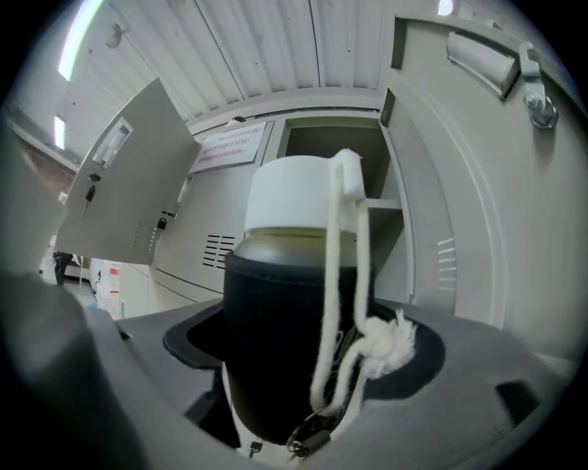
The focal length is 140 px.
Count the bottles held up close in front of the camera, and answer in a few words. One bottle
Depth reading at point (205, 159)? 32.0cm
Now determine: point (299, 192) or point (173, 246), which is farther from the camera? Point (173, 246)
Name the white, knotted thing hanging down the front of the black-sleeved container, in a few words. A cord loop
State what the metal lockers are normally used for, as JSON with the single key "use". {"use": "storing personal belongings securely"}
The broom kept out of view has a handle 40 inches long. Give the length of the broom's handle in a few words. 40 inches
